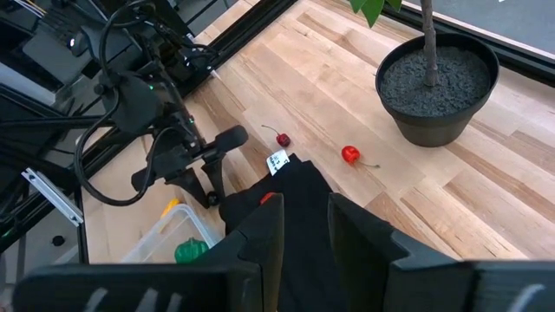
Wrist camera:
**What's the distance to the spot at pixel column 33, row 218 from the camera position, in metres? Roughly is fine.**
That's 0.66 m.

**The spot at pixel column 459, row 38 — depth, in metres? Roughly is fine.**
The depth is 0.32 m.

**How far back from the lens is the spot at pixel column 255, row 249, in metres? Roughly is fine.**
The camera is 0.06 m from the spot at pixel column 255, row 249.

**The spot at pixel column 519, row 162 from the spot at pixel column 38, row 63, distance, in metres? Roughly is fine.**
The distance is about 1.40 m.

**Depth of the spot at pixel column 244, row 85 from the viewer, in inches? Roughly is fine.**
Looks like 23 in.

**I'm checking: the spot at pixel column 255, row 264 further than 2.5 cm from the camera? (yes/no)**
Yes

